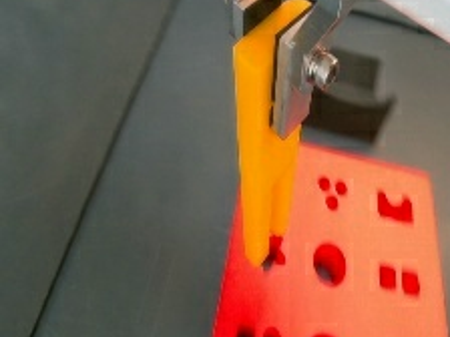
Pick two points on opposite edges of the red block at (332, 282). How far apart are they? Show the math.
True size ≈ 22.9 cm
Edges: (223, 282), (440, 282)
Size in the image = 440 - 223 = 217 px
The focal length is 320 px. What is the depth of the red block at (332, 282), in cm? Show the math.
Distance from the camera = focal length * true size / size in the image = 320 * 22.9 / 217 = 33.8 cm
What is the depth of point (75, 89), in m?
0.39
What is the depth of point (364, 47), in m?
0.56
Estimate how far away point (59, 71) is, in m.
0.38
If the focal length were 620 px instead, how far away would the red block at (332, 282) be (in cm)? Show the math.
Distance from the camera = focal length * true size / size in the image = 620 * 22.9 / 217 = 65.4 cm
